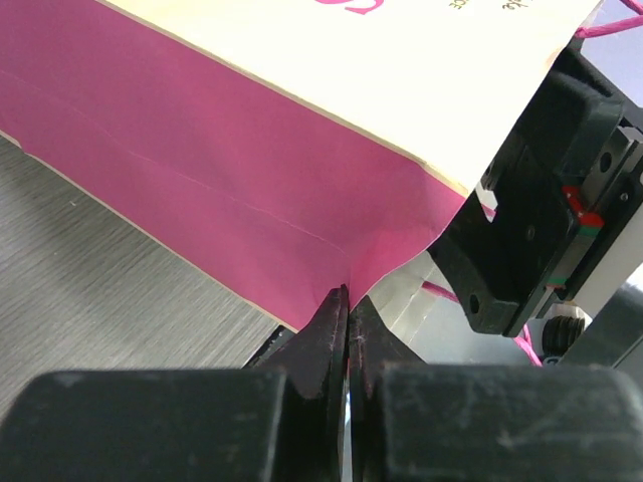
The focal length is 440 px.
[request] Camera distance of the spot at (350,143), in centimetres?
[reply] Depth: 10.9 cm.
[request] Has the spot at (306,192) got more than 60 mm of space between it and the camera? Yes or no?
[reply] yes
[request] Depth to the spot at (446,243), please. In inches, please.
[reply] Roughly 6.9 in from the viewpoint.
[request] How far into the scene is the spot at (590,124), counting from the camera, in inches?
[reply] It's roughly 4.8 in from the lens.
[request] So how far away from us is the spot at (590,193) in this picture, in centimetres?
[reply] The spot at (590,193) sits about 13.4 cm away.
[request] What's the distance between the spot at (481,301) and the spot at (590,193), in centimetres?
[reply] Estimated: 5.3 cm.
